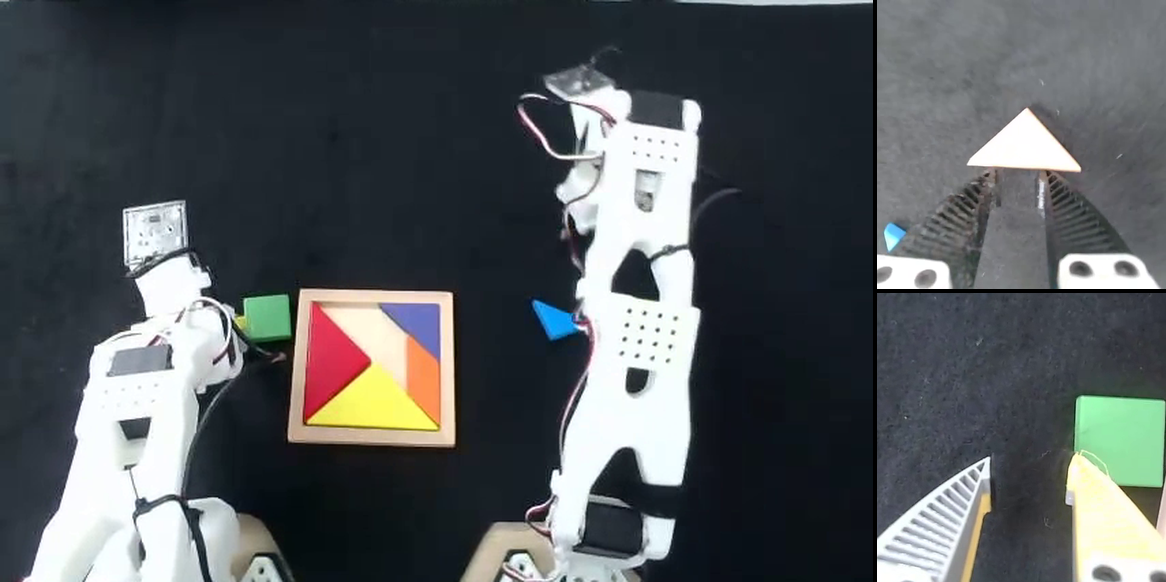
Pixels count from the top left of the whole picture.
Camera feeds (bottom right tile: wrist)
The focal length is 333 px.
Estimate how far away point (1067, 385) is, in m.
0.139
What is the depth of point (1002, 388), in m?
0.139
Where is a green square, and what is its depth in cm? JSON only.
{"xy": [1121, 440], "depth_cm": 13.2}
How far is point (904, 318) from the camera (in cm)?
13.9
